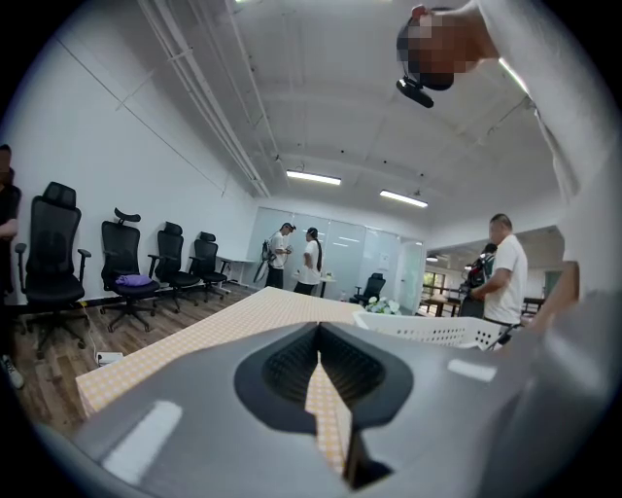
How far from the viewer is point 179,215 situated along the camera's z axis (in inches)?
68.41

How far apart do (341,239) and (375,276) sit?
130.6 cm

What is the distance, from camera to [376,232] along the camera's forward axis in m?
3.867

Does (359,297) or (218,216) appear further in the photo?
(359,297)

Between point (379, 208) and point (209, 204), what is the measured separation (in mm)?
4206

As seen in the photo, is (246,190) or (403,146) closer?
(403,146)

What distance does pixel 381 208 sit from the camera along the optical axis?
397.2 centimetres

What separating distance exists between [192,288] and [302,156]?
11.815 ft

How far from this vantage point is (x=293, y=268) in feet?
12.175

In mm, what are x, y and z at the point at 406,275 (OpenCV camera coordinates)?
(2767, 844, 3934)

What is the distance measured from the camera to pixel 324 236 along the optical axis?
383.3cm

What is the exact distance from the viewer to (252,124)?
6.680ft

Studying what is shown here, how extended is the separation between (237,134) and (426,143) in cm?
384.2

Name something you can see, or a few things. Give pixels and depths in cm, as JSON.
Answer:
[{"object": "table", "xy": [244, 321], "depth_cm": 51.7}]

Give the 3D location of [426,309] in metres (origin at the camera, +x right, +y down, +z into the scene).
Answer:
(3.794, 2.116, 4.049)

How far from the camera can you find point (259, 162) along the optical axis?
11.372 ft

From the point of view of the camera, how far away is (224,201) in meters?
2.783

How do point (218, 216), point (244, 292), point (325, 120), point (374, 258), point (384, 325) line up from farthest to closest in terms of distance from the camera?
point (374, 258), point (244, 292), point (218, 216), point (325, 120), point (384, 325)
